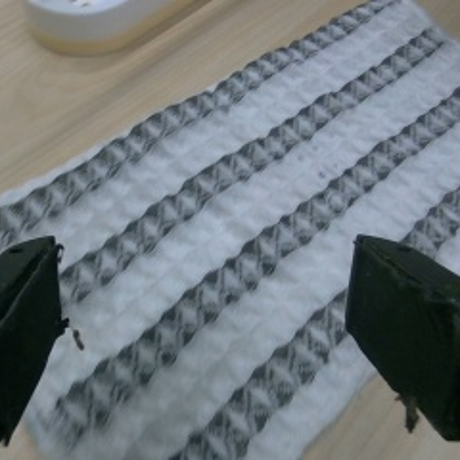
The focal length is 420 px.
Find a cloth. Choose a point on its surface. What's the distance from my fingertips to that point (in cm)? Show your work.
Where the fingertips would meet: at (208, 257), depth: about 11.4 cm
Cloth: at (370, 135), depth: about 19.6 cm
Forward = object depth - fingertip depth = 19.6 - 11.4 = 8.2 cm
Right of the fingertips: about 8.4 cm
Down from the fingertips: about -5.2 cm
Straight-line distance = sqrt(forward^2 + right^2 + down^2) = sqrt(8.2^2 + 8.4^2 + (-5.2)^2) = 12.8 cm
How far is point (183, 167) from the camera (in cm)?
18.3
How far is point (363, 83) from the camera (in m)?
0.21
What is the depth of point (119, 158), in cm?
18.5
